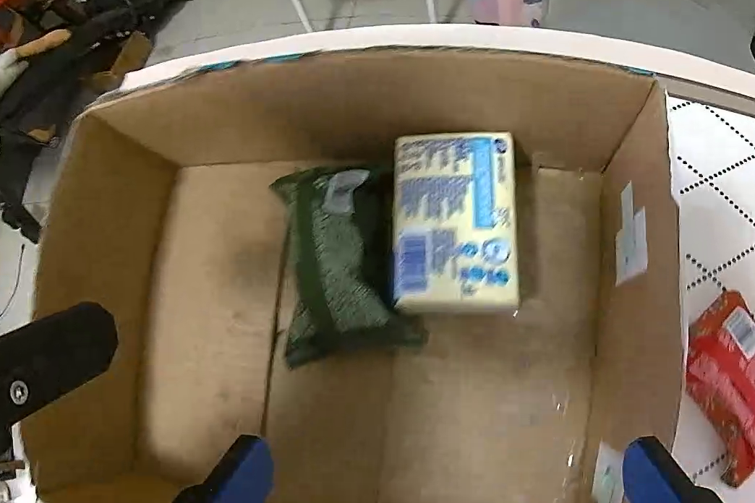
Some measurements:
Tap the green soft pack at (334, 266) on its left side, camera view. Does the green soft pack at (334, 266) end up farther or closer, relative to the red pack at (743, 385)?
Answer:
closer
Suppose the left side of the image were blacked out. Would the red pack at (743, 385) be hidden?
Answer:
no
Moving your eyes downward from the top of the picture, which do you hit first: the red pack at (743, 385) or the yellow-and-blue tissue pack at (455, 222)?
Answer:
the yellow-and-blue tissue pack
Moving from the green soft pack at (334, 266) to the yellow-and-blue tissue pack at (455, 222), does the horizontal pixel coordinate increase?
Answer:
yes
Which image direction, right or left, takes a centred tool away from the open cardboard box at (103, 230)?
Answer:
right
